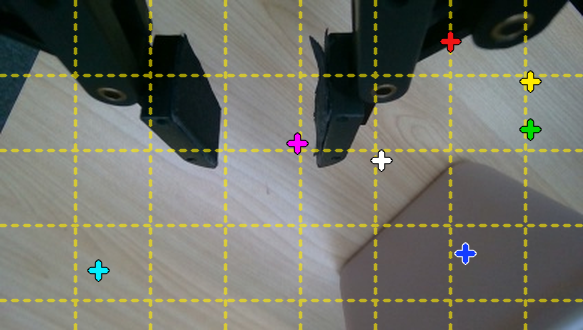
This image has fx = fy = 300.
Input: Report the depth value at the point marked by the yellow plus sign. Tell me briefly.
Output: Roughly 20.2 centimetres from the viewpoint.
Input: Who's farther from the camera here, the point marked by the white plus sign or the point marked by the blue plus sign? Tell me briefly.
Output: That would be the point marked by the white plus sign.
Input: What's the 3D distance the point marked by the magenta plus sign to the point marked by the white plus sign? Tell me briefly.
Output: My estimate is 6.3 centimetres.
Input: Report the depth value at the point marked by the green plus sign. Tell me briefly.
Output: That's 21.3 centimetres.
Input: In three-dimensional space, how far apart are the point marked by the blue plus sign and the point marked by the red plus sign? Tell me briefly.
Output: About 13.2 centimetres.
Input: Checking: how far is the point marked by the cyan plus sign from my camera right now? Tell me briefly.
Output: 25.5 centimetres, roughly.
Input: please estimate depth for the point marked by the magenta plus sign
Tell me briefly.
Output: It's about 21.7 centimetres away.
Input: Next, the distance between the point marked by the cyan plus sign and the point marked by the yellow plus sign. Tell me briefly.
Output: Roughly 36.4 centimetres in a straight line.
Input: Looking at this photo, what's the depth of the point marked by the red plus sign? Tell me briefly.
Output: Maybe 6.4 centimetres.
